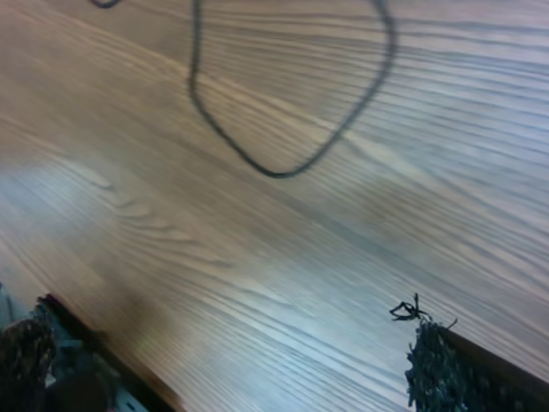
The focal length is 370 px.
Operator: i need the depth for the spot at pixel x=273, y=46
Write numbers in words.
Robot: thirteen inches
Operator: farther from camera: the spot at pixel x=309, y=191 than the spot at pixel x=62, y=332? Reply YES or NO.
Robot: NO
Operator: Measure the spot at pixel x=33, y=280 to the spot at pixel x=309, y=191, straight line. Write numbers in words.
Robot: eighteen inches
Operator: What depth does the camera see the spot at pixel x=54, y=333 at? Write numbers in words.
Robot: eighteen inches
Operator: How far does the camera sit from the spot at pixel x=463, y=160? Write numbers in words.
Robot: eleven inches
